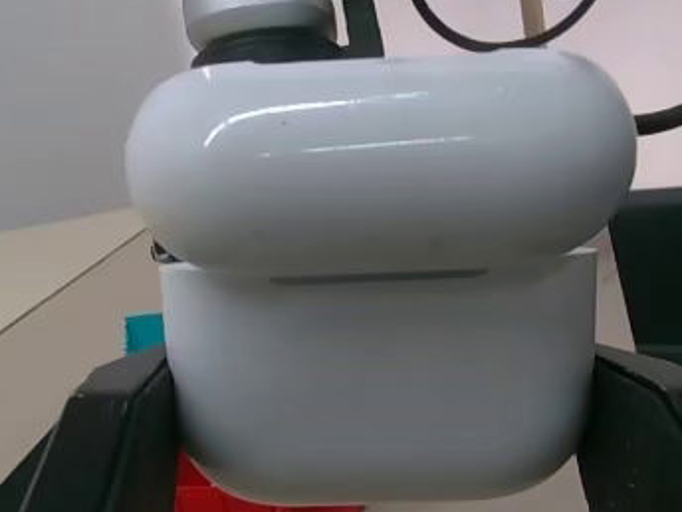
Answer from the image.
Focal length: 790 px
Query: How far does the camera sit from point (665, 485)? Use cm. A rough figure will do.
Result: Approx. 7 centimeters.
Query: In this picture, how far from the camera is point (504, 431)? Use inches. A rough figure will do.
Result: Approx. 3 inches.
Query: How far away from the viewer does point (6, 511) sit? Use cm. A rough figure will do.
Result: Approx. 6 centimeters.
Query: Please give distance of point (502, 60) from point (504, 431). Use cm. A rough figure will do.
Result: Approx. 4 centimeters.
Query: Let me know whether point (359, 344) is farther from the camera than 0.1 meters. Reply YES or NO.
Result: NO.
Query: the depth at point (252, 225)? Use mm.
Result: Approx. 73 millimeters.
